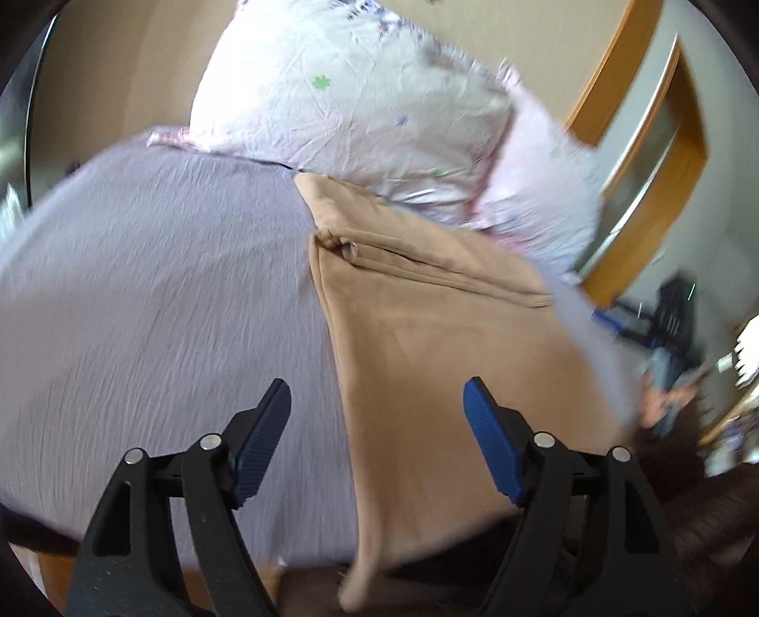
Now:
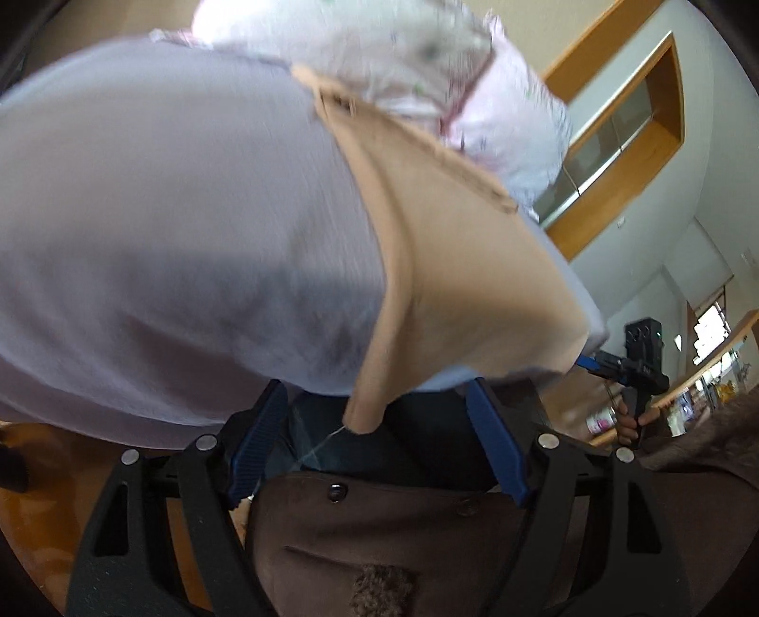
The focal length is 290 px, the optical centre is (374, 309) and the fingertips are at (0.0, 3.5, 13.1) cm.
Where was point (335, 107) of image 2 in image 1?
[331, 260]
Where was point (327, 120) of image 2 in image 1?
[319, 287]
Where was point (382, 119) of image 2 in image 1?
[390, 253]
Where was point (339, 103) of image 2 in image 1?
[338, 247]
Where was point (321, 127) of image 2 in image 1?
[312, 302]
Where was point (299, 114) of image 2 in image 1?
[289, 279]
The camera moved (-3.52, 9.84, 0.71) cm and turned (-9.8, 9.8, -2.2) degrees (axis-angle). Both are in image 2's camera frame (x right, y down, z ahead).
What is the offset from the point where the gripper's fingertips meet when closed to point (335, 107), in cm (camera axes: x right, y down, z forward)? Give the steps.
Match in image 1: (331, 260)
Lens distortion: too large to triangulate
Depth by eye ≈ 20.7 cm
Right of the camera ≈ -3.4 cm
Down from the camera ≈ -17.6 cm
From the fingertips = (right, down, depth) − fingertips = (-3.4, -17.6, 20.7) − (0.0, 3.5, 13.1) = (-3.4, -21.1, 7.6) cm
Between the fingers? no
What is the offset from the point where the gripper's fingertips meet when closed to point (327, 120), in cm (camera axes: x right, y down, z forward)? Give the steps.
Match in image 1: (319, 287)
Lens distortion: too large to triangulate
Depth by eye ≈ 18.6 cm
Right of the camera ≈ -3.6 cm
Down from the camera ≈ -14.5 cm
From the fingertips = (right, down, depth) − fingertips = (-3.6, -14.5, 18.6) − (0.0, 3.5, 13.1) = (-3.6, -18.0, 5.5) cm
Between the fingers? no
